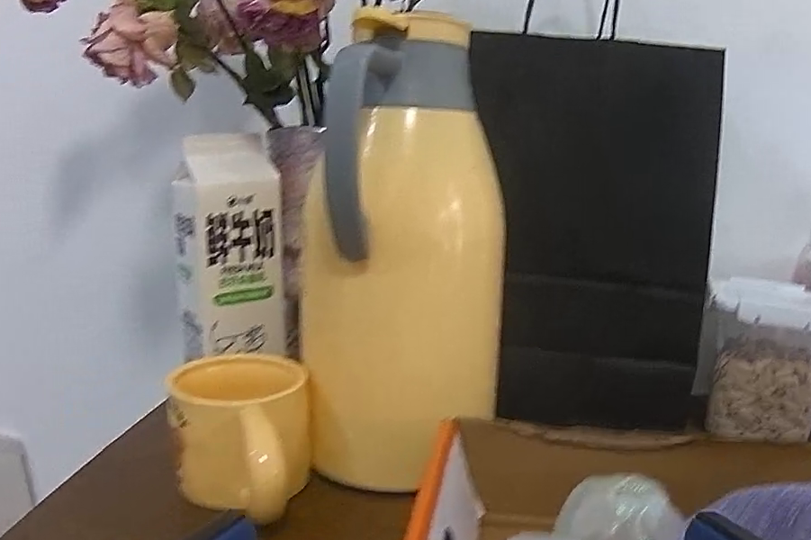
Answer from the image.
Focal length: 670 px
Cropping away the half of the image without the part of the black bag at x=603, y=131, which half would be kept, right or left?
Answer: Right.
If the yellow mug were nudged slightly to the left in the image, would the gap between it and the yellow jug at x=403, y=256 in the photo shrink?
Answer: No.
If this image were split down the middle into two tiles, which tile would hold the milk carton at x=229, y=188, left or right?
Answer: Left.
A curtain is lowered over the photo from its top edge. Which of the yellow jug or the yellow mug gets covered first?
Answer: The yellow jug.
If x runs from the photo's left edge rightward, is the yellow jug's x minus the yellow mug's x positive?
Answer: Yes.
